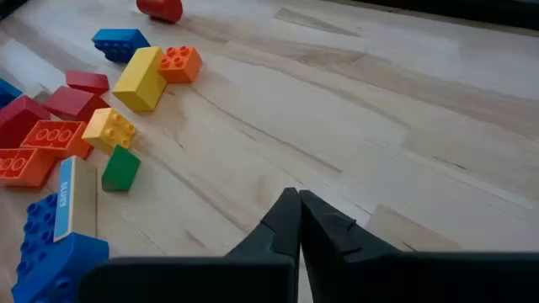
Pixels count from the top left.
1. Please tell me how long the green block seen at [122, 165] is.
roughly 35mm
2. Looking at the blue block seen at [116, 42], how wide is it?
roughly 38mm
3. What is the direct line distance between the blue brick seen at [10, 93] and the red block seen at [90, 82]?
roughly 116mm
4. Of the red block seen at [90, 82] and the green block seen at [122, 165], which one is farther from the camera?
the red block
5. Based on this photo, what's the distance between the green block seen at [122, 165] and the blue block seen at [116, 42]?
roughly 163mm
